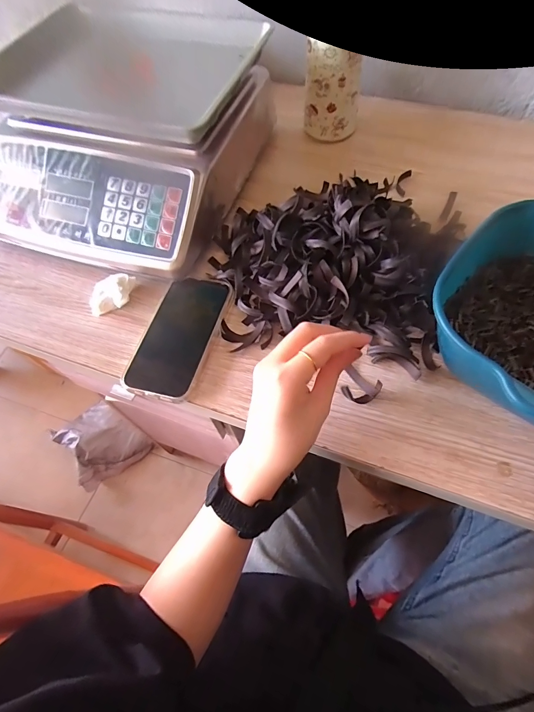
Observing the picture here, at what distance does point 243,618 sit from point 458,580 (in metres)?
0.26

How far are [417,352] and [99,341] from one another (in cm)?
34.2

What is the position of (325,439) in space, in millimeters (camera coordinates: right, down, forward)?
(54, 77, 322)

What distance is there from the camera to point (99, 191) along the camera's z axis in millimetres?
433

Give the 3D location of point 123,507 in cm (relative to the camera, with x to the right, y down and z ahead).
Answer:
(-42.2, 45.4, 106.2)

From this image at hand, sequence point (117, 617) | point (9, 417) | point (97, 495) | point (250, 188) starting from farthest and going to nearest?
1. point (9, 417)
2. point (97, 495)
3. point (250, 188)
4. point (117, 617)

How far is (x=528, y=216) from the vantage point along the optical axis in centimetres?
33.6

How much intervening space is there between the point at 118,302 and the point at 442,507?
2.003 feet

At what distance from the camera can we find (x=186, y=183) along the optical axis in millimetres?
409

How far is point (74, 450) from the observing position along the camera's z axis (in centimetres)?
105.3

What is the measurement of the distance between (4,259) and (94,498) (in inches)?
30.98

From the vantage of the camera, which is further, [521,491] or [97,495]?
[97,495]

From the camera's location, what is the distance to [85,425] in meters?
1.07

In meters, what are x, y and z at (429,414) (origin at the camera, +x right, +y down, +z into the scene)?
(0.152, 0.055, 0.327)

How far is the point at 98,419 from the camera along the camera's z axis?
109.2 cm

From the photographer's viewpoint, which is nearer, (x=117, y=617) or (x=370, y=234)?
(x=117, y=617)

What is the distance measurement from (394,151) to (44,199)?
498 millimetres

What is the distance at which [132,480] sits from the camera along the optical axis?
1.07 metres

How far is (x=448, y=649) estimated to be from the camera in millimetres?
344

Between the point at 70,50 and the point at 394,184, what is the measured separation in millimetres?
512

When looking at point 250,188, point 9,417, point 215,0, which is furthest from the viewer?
point 9,417

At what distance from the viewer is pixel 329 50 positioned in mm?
475

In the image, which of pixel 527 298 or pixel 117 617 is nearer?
pixel 117 617
